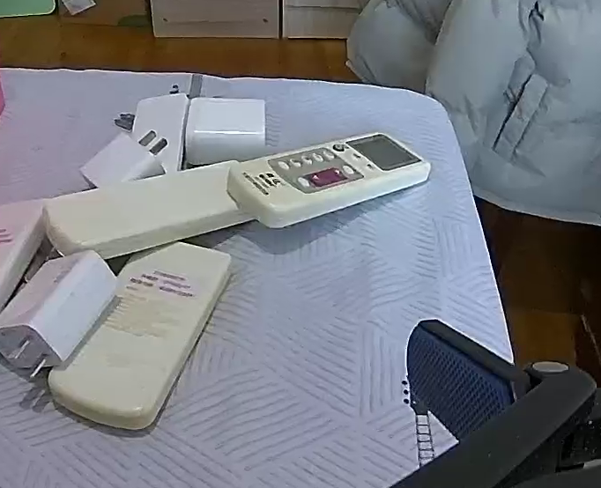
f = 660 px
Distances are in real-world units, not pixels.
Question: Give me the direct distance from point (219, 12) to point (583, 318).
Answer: 158.5 cm

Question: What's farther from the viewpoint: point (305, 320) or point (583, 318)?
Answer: point (583, 318)

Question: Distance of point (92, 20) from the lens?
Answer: 227.4 cm

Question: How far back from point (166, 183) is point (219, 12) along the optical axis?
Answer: 176.8 cm

